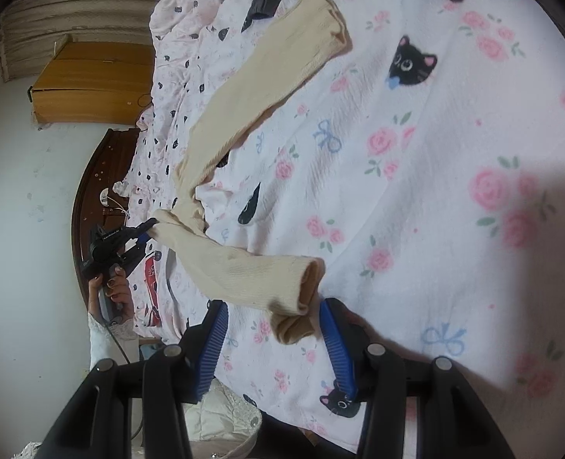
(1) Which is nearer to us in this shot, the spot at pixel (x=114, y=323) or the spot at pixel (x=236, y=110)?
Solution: The spot at pixel (x=236, y=110)
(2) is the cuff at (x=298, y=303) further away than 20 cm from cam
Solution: No
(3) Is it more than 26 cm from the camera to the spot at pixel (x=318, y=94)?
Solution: No
